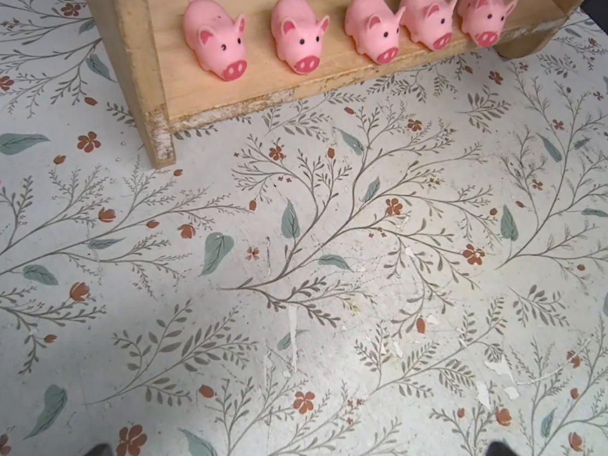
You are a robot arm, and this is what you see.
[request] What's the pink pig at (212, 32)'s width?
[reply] I'd estimate 3.5 centimetres.
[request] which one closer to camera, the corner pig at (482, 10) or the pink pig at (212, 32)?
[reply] Looks like the pink pig.
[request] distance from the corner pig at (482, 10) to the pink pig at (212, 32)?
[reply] About 21.1 centimetres, straight-line.
